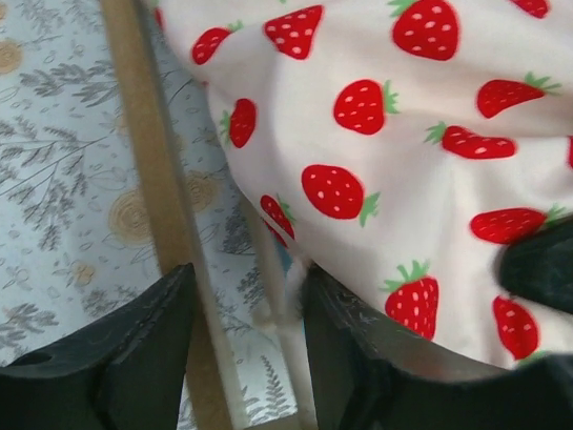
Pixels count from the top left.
How far back from the lens is point (429, 144)? (Unit: millimetres) Roughly is fine.
Answer:
121
Point (463, 8) and point (429, 144): distance? (Unit: millimetres) Roughly is fine.
Answer:
35
Roughly how far is point (9, 103) from point (326, 327) in the actual scene? (Unit: millimetres) Roughly is fine.
Answer:
312
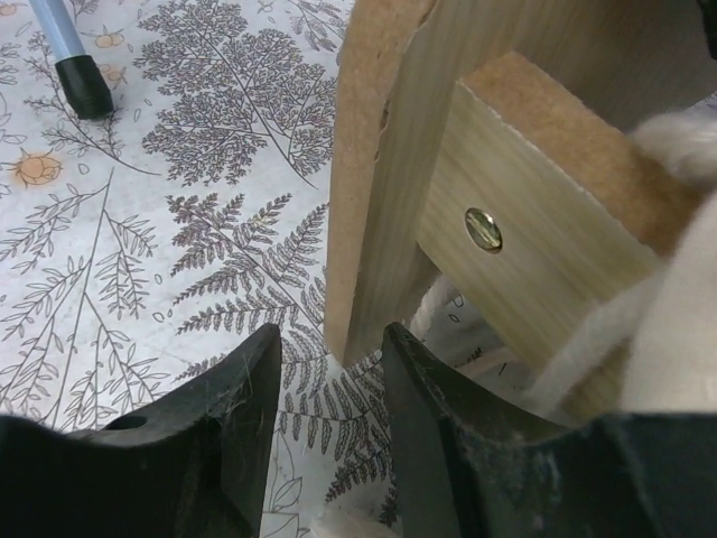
How far back from the lens is point (336, 325)? (Unit: millimetres) Roughly is fine.
Answer:
142
Point (269, 176) and point (336, 325): distance? (Unit: millimetres) Roughly is fine.
Answer:
102
Roughly how far is point (394, 160) from point (54, 30) in the actual scene? (Unit: millimetres) Roughly is fine.
Answer:
207
